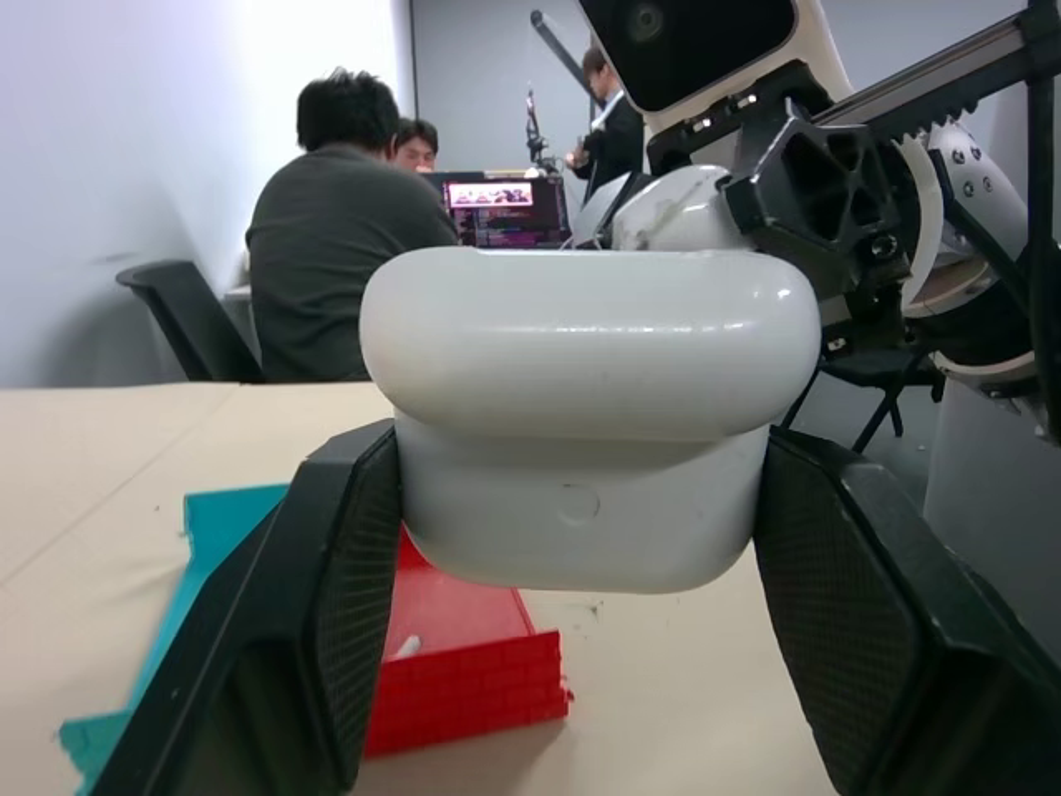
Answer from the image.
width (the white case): 5.0 cm.
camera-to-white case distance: 7.5 cm.
